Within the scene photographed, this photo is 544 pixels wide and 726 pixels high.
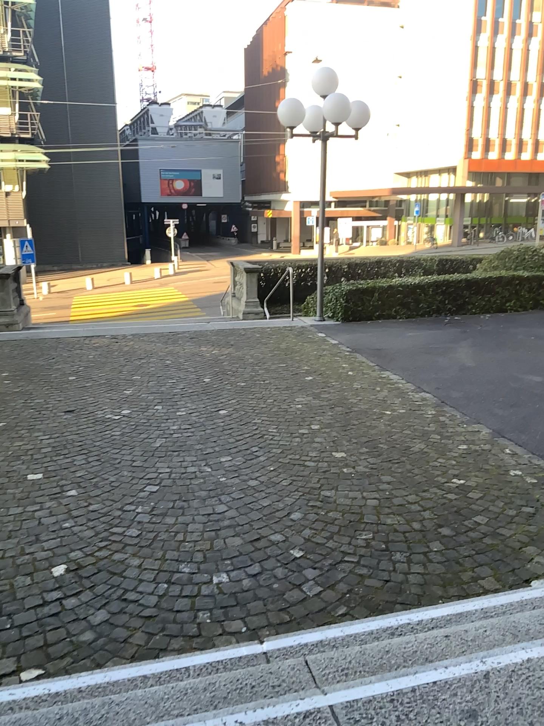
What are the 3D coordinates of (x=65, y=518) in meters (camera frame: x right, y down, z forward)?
(-1.31, 1.05, 3.85)

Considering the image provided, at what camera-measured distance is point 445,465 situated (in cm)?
471

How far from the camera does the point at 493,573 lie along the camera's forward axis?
3.30 meters

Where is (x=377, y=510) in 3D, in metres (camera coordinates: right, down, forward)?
(0.71, 1.04, 4.02)

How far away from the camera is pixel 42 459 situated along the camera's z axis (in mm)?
4754

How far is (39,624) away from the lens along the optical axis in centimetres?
286

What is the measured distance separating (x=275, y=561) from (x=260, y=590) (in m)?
0.27

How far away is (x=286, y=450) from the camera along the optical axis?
4988 mm

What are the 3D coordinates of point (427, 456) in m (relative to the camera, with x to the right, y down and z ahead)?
(1.27, 0.82, 4.88)

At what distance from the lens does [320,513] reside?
13.1 ft

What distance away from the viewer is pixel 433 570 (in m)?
3.36

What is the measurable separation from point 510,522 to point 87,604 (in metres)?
2.57

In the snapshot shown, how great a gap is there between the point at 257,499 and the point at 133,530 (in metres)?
0.88

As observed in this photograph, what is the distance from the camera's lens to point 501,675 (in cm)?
201

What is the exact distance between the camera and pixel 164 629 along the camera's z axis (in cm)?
286
